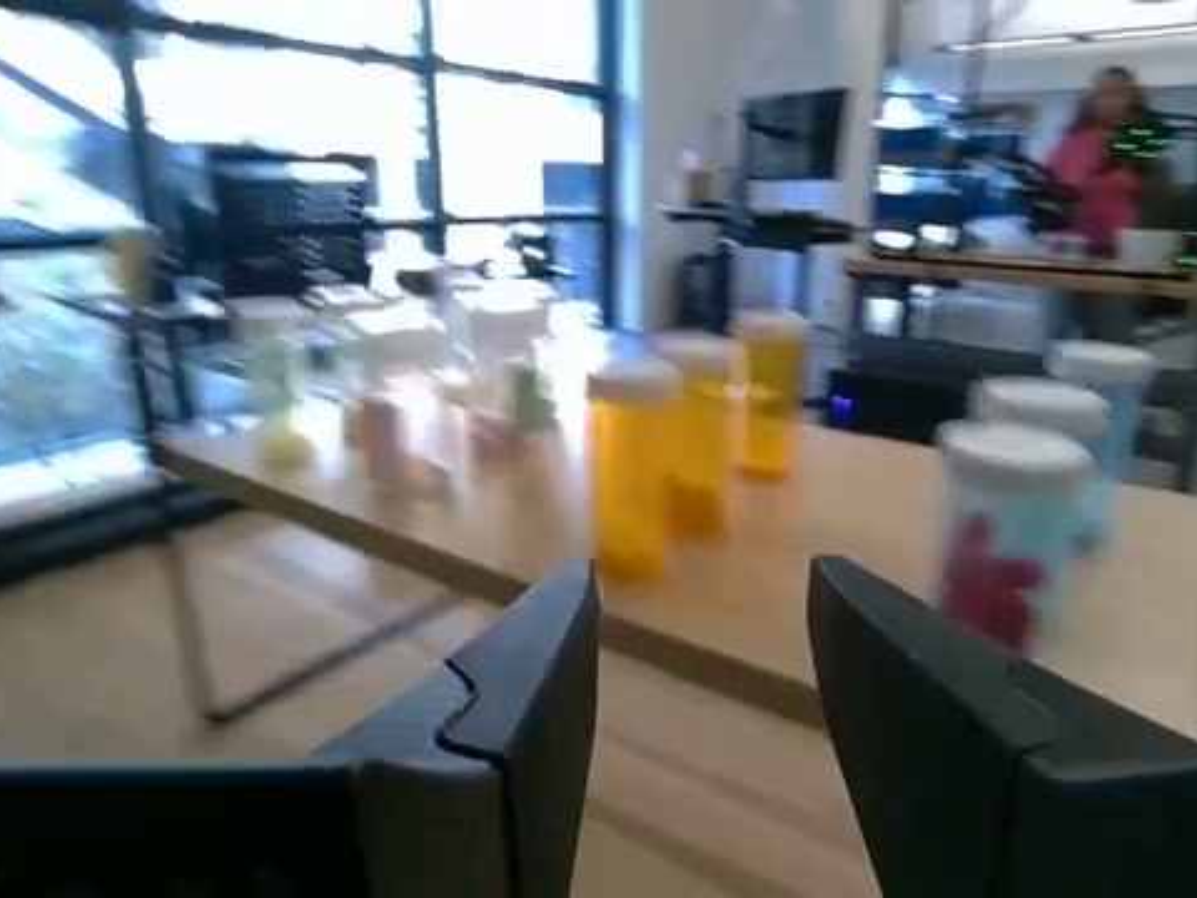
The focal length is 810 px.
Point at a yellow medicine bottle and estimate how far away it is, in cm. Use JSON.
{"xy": [632, 387], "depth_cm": 21.1}
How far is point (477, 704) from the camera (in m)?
0.066
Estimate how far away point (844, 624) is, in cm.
9.1
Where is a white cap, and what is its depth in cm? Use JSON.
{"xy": [1003, 457], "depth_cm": 15.0}
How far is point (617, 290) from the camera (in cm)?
517.3
